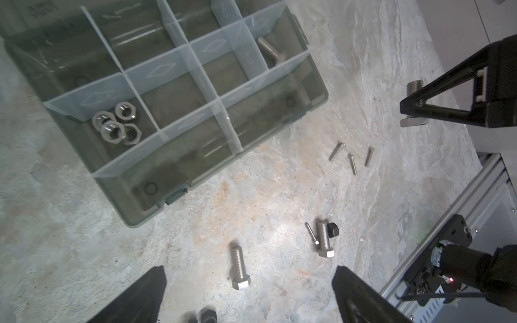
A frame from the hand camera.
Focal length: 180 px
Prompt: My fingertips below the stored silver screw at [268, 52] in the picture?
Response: Yes.

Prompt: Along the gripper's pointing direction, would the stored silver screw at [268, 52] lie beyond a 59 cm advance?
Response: No.

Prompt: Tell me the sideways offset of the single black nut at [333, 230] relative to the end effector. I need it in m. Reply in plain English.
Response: The lateral move that lines the hand up with the single black nut at [333, 230] is 0.139 m right.

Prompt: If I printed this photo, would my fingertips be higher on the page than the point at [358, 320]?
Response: Yes.

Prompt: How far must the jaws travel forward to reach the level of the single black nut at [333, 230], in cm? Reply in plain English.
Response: To be level with the single black nut at [333, 230], the gripper must still advance 16.1 cm.

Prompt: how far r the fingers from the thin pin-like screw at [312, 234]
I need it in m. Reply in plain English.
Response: The gap between the jaw tips and the thin pin-like screw at [312, 234] is about 0.237 m.

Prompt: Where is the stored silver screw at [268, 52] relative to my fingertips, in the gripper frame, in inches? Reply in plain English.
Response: The fingertips will meet the stored silver screw at [268, 52] after a gripper-frame move of 1.3 in right, 4.6 in up and 10.5 in forward.

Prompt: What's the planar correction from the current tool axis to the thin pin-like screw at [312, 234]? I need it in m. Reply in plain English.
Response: In the gripper's own frame, pointing the fingers straight at the thin pin-like screw at [312, 234] calls for a shift of 0.106 m right and 0.136 m down.

